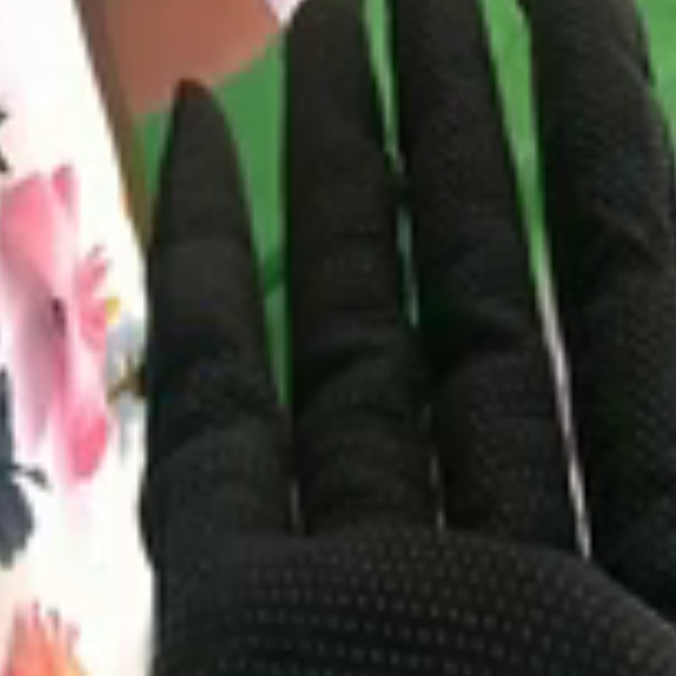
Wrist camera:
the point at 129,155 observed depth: 0.499 metres
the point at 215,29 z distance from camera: 0.714 metres
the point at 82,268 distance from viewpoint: 0.340 metres
